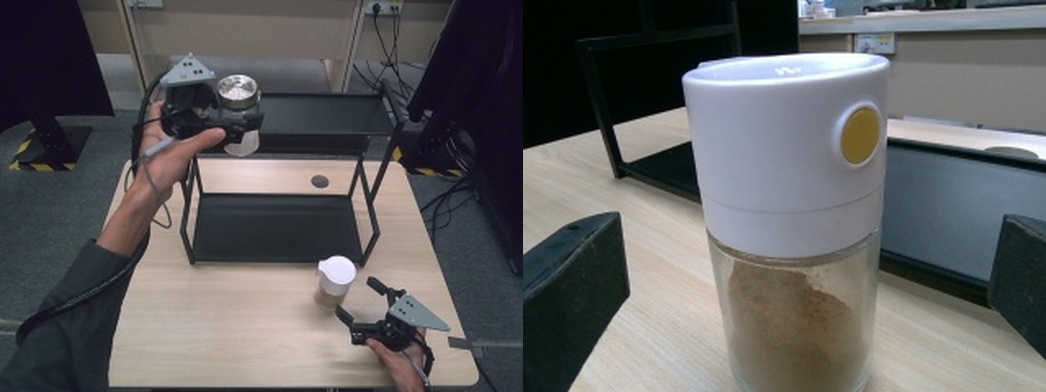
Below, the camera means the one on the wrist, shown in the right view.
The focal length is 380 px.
the shaker at (789, 224) range from camera = 11 cm.
lens-to-point at (827, 262) distance = 12 cm.
the point at (917, 81) vs the point at (587, 180) farther = The point at (917, 81).
